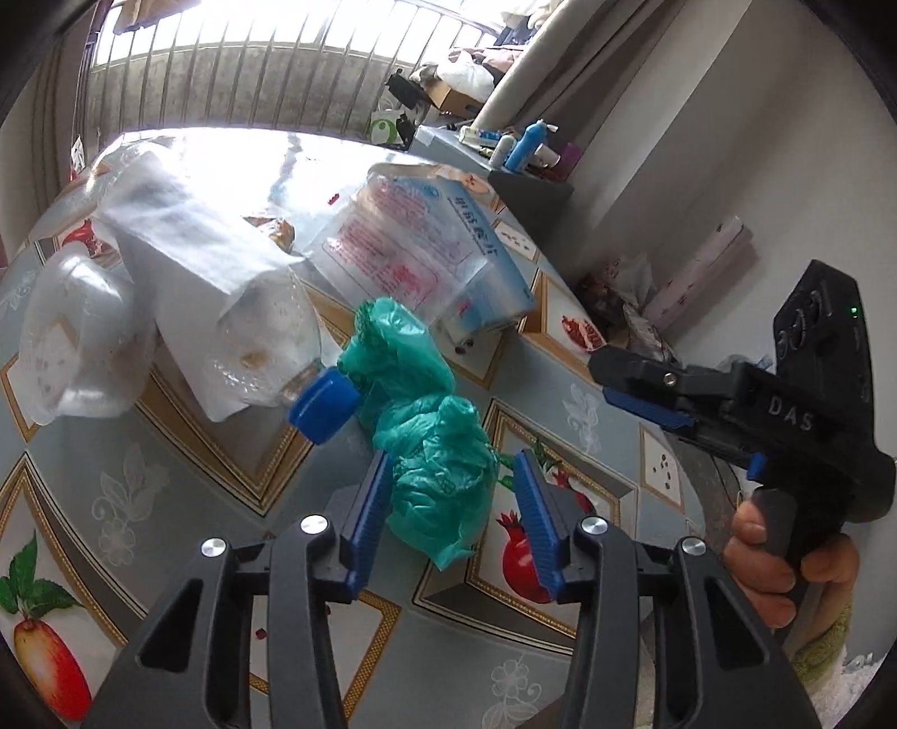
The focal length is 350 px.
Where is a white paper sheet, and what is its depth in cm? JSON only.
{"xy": [186, 247], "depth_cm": 10.7}
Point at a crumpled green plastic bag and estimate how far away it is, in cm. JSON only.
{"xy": [427, 448], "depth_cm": 11.4}
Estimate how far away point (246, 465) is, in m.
0.139
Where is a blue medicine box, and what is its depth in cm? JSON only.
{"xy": [448, 252], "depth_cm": 21.5}
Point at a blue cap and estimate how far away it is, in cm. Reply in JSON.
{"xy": [324, 406], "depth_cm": 13.1}
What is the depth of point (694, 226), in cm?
124.9
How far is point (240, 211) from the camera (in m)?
0.237
